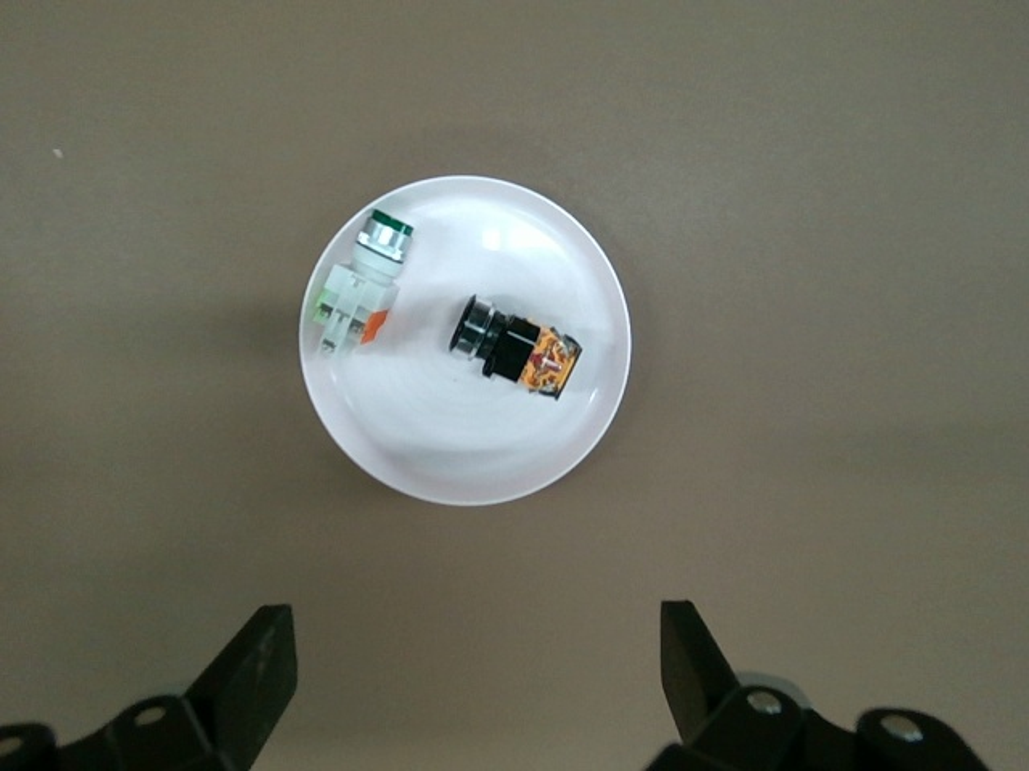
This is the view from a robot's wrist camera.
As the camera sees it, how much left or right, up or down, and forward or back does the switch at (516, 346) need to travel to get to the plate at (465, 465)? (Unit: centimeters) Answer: Left by 3.1 centimetres; down by 6.9 centimetres; forward by 4.4 centimetres.
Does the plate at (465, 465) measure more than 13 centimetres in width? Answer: Yep.
